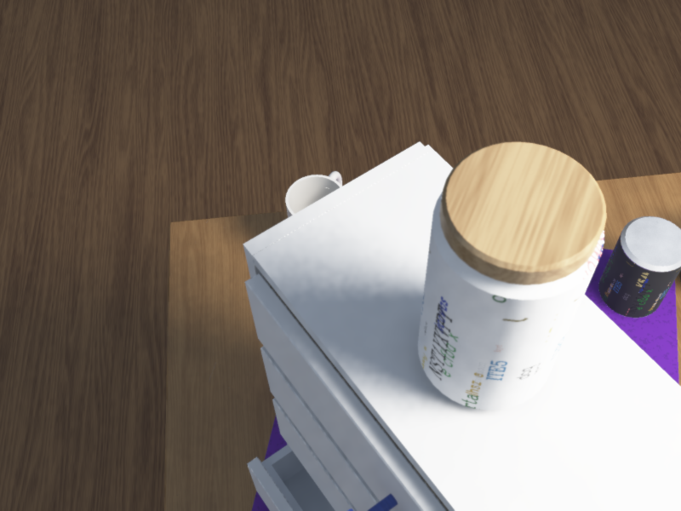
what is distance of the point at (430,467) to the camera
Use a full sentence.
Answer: From the lens, the point at (430,467) is about 46.0cm away.
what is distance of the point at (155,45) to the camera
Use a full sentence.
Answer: From the lens, the point at (155,45) is about 259.4cm away.
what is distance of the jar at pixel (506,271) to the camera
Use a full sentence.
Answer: From the lens, the jar at pixel (506,271) is about 35.7cm away.
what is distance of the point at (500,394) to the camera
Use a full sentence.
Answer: From the lens, the point at (500,394) is about 45.4cm away.
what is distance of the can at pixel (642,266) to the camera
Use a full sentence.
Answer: From the lens, the can at pixel (642,266) is about 87.9cm away.
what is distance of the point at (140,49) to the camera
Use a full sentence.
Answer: From the lens, the point at (140,49) is about 258.5cm away.
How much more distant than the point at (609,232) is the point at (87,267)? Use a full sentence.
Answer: The difference in camera distance, the point at (87,267) minus the point at (609,232), is 109.6cm.
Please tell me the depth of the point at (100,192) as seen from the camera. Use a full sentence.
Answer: The z-distance from the camera to the point at (100,192) is 226.9cm.
